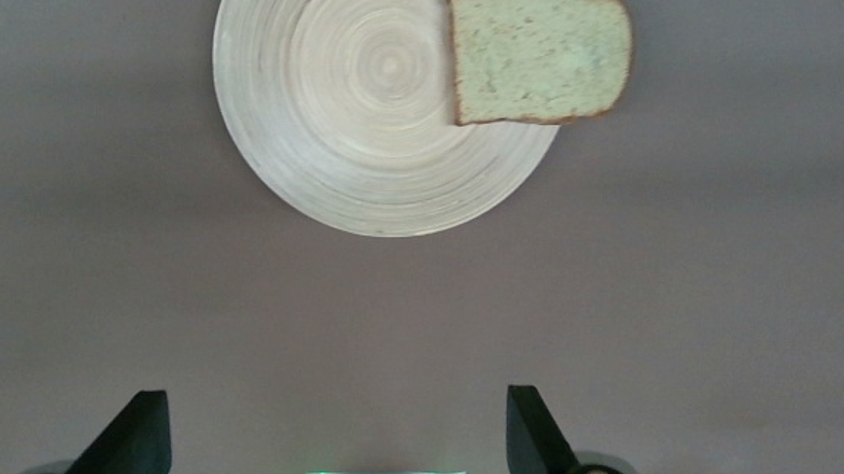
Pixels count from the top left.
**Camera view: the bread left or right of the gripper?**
right

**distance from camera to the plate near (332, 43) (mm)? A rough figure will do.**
502

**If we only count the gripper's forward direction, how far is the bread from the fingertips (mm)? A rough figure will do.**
307

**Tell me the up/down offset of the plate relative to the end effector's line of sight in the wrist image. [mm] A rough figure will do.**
up: 155

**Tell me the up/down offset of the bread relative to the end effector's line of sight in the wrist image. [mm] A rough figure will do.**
up: 141

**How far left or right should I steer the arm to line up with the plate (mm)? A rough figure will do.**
left: 30

